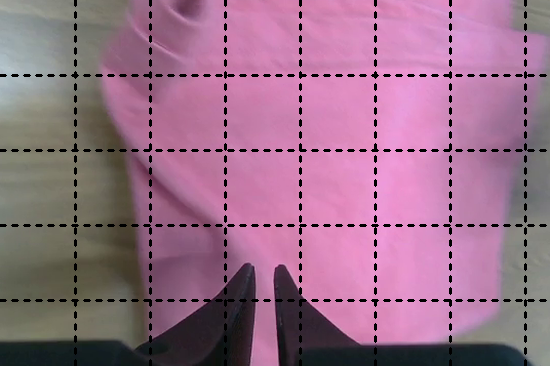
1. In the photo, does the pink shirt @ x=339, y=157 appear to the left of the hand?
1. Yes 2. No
2
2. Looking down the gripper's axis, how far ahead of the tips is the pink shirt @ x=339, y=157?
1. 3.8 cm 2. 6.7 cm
2
